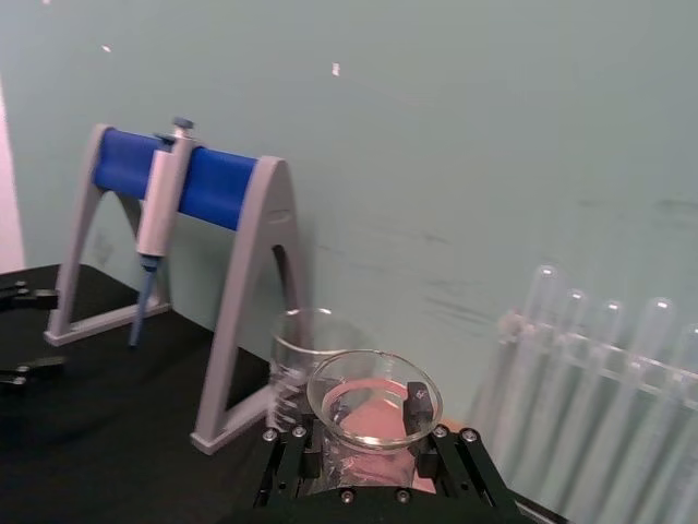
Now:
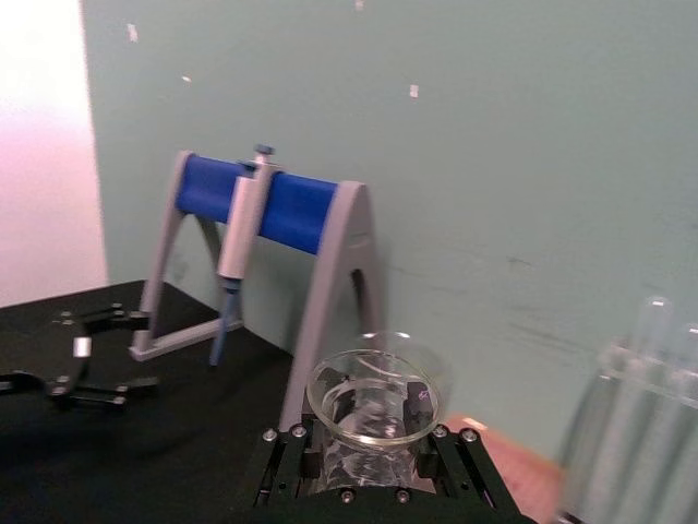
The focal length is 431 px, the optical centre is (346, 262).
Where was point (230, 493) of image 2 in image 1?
[149, 472]
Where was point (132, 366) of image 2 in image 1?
[47, 350]
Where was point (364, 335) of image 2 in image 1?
[288, 312]
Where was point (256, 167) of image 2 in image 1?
[175, 141]
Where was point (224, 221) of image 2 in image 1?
[142, 197]
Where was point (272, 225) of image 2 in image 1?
[191, 201]
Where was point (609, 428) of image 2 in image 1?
[510, 389]
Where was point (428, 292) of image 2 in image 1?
[350, 268]
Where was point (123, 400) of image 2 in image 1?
[24, 380]
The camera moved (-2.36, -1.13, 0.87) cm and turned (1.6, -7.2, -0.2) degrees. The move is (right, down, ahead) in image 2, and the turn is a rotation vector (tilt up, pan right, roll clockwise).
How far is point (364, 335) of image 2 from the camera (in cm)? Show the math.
Same point in image 1: (288, 312)
Lens distortion: small
With the camera's turn undone = (288, 312) rotated by (-1.6, 7.2, 0.2) degrees = (342, 324)
Disparity in x = 342 - 364 = -22 px
Pixels from centre = 342 - 346 = -4 px
Depth = (focal length * move right - pixels from centre * move ahead) / disparity = (431 * (-2.36) - (-4) * 0.87) / (-22) = (-1017.16 - (-3.48)) / (-22) = -1013.68 / (-22) = 46.1 cm
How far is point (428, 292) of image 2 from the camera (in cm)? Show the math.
Same point in image 1: (350, 268)
Lens distortion: small
With the camera's turn undone = (350, 268) rotated by (-1.6, 7.2, 0.2) degrees = (405, 280)
Disparity in x = 405 - 428 = -23 px
Pixels from centre = 405 - 346 = 59 px
Depth = (focal length * move right - pixels from centre * move ahead) / disparity = (431 * (-2.36) - 59 * 0.87) / (-23) = (-1017.16 - 51.33) / (-23) = -1068.49 / (-23) = 46.5 cm
